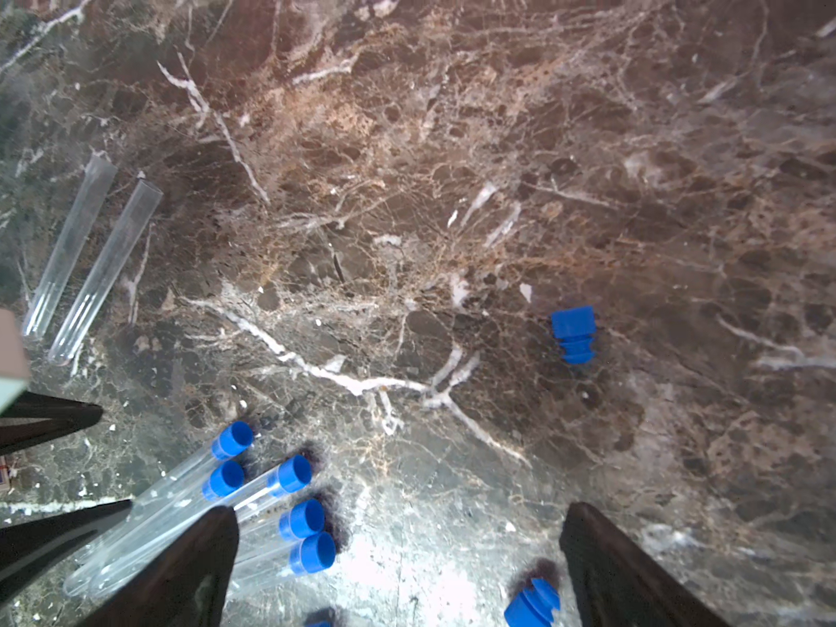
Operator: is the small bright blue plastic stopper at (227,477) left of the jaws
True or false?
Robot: true
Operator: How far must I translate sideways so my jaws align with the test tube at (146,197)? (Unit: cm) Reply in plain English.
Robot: Compared with the fingertips, the test tube at (146,197) sits off to the side by 18.6 centimeters left.
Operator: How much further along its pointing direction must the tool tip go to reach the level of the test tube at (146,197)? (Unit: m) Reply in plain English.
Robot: The remaining forward travel before the fingers are even with the test tube at (146,197) is 0.207 meters.
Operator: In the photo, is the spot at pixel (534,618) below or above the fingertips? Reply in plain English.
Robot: In the photo, the spot at pixel (534,618) is below the fingertips.
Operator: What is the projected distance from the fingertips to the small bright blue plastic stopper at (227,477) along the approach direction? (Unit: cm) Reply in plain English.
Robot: Along the tool axis, the small bright blue plastic stopper at (227,477) sits beyond the tool tip by 7.6 centimeters.
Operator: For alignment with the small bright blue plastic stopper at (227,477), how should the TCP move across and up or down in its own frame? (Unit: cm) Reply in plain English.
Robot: Aligning the claw with the small bright blue plastic stopper at (227,477) in the gripper frame takes 9.4 centimeters left and 7.2 centimeters down.
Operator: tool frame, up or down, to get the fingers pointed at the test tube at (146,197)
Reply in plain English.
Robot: In the tool frame, pointing straight at the test tube at (146,197) requires the gripper to move up.
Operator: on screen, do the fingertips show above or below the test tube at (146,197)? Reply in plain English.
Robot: In the picture, the fingertips are below the test tube at (146,197).
